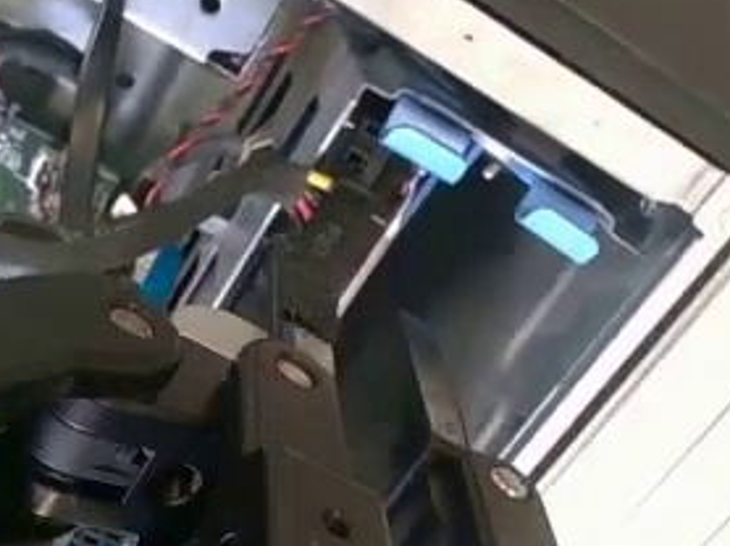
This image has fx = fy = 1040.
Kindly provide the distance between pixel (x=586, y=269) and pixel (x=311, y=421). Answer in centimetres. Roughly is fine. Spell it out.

fourteen centimetres

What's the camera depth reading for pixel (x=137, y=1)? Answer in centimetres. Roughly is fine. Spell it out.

twenty-four centimetres

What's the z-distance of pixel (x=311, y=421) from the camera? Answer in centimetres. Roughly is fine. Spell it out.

eleven centimetres

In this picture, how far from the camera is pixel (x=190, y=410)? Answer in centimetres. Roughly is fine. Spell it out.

eleven centimetres

